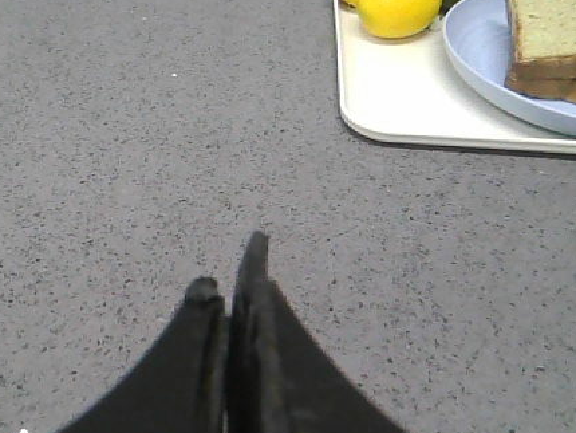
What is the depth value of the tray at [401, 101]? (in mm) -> 507 millimeters
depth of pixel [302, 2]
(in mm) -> 632 millimeters
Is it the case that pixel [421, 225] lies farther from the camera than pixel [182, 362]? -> Yes
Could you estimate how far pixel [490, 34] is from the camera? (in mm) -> 573 millimeters
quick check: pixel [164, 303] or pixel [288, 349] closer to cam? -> Pixel [288, 349]
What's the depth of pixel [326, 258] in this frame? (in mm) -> 380 millimeters
